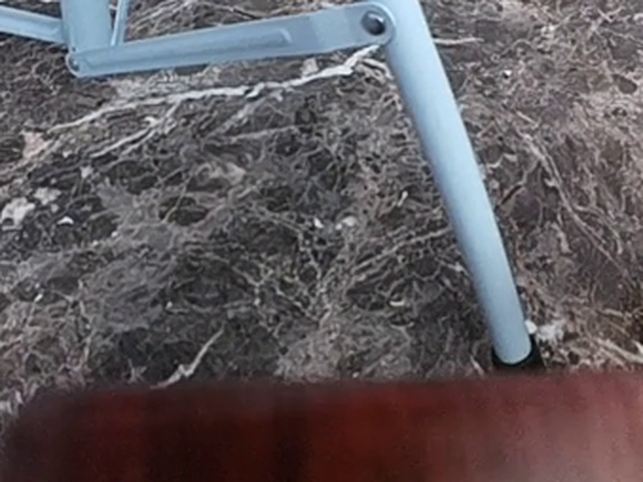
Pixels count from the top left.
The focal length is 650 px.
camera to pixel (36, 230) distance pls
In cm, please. About 24.5cm
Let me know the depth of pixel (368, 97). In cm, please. About 30.9cm
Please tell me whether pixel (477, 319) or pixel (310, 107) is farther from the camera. Pixel (310, 107)
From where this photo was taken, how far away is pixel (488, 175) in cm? About 29.6cm
